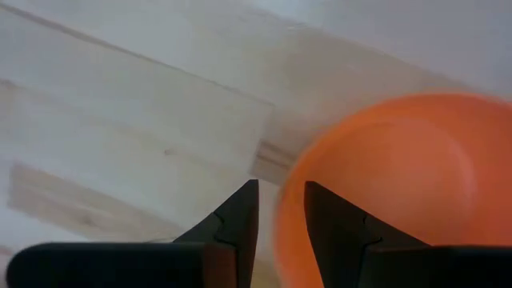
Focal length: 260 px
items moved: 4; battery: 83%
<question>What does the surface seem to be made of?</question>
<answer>Wood or wood-look planks</answer>
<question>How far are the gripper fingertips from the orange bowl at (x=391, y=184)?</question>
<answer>7.4 centimetres</answer>
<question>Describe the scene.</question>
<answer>A round orange object, probably a bowl or plate, sits at the right on a pale surface of wood-look planks. Two black gripper fingers reach in from the bottom edge, overlapping the orange object. The picture is rather blurry.</answer>
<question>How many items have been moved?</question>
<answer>4 items</answer>
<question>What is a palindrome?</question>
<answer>A palindrome is a word or phrase that reads the same forwards and backwards, such as "level".</answer>
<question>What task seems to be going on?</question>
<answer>Possibly grasping or placing a round dish</answer>
